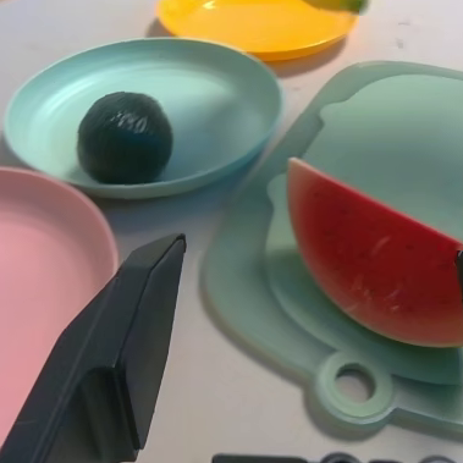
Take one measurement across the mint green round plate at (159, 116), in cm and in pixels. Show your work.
Actual size ≈ 18.7 cm
Edges: (5, 135), (281, 101)
Size in pixels = √((281 - 5)² + (135 - 101)²) = 278 px
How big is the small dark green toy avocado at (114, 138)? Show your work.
Actual size ≈ 5.5 cm
Edges: (78, 138), (171, 138)
Size in pixels = 171 - 78 = 93 px
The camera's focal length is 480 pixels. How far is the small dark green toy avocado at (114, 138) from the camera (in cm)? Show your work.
Distance from the camera = focal length × actual size / size in pixels = 480 × 5.5 / 93 = 28.4 cm
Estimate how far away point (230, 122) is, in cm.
35.9
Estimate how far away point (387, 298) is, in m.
0.21
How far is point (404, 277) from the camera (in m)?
0.20
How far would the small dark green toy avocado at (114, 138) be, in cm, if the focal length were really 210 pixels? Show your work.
Distance from the camera = focal length × actual size / size in pixels = 210 × 5.5 / 93 = 12.4 cm
